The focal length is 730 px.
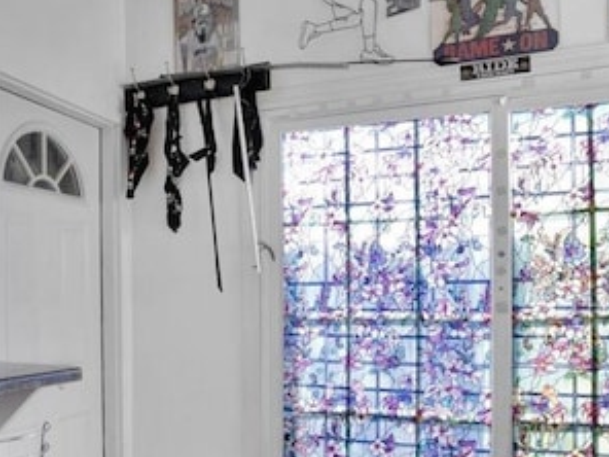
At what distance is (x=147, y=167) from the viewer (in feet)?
10.1

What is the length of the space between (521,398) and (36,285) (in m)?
1.79

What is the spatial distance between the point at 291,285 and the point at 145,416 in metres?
0.85

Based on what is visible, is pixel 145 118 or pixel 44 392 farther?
pixel 145 118

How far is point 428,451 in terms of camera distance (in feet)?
9.06

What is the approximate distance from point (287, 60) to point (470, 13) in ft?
2.21

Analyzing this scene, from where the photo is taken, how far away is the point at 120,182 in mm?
3057

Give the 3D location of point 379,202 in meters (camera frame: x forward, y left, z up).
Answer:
(2.88, -0.27, 0.09)

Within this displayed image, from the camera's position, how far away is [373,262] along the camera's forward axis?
286 cm

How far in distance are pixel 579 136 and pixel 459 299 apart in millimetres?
672

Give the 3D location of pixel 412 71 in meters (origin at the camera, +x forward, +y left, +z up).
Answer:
(2.85, -0.38, 0.56)

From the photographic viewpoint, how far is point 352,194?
2.91 meters

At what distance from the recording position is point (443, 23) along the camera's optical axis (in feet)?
9.34

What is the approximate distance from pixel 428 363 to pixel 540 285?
1.53 ft

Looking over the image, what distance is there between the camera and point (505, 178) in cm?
276

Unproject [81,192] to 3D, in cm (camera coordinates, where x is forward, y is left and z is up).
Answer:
(291, 91, 15)

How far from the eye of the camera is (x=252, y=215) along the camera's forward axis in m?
2.93

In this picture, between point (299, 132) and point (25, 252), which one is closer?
point (25, 252)

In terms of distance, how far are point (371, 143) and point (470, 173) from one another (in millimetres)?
378

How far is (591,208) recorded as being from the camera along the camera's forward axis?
271cm
